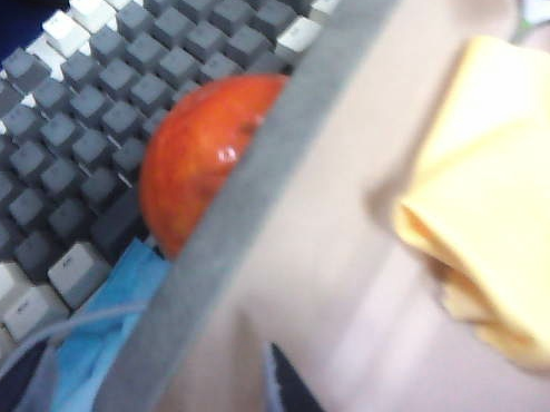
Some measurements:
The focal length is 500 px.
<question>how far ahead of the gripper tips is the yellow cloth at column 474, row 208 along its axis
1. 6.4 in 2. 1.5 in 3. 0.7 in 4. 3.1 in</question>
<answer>2</answer>
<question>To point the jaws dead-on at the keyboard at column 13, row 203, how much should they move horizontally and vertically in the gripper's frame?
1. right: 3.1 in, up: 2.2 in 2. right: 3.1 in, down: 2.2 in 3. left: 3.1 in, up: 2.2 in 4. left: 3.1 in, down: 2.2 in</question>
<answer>4</answer>
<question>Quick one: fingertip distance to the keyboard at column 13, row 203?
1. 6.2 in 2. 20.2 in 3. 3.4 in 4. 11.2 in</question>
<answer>1</answer>
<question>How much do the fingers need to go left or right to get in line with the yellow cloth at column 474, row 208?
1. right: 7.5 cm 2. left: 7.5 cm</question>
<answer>1</answer>
